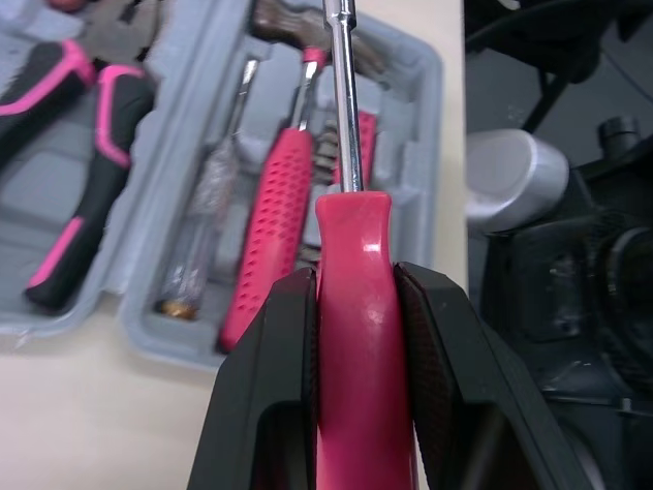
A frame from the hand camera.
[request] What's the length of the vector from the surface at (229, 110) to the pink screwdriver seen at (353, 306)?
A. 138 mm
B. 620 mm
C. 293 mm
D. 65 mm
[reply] A
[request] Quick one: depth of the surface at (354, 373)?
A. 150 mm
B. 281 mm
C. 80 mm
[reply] C
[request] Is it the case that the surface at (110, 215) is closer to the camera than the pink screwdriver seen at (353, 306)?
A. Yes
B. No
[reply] B
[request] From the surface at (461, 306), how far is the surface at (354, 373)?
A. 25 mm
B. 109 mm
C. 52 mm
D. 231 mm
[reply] A
